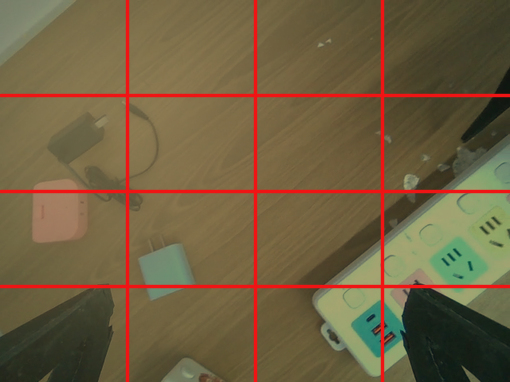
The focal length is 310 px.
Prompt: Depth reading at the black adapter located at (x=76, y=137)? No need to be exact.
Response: around 316 mm

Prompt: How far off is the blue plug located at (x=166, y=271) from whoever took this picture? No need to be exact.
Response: around 290 mm

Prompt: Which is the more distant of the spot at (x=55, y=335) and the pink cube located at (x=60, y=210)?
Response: the pink cube located at (x=60, y=210)

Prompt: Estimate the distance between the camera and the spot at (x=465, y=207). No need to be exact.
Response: around 261 mm

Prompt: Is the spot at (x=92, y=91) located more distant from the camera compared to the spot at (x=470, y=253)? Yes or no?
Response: yes

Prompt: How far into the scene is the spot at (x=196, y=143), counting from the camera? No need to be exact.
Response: around 335 mm

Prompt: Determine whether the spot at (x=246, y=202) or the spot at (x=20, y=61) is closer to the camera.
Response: the spot at (x=246, y=202)

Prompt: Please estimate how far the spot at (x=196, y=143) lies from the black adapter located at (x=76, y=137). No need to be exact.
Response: around 121 mm

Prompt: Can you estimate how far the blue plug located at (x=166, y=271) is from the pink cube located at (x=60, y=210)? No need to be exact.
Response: around 137 mm

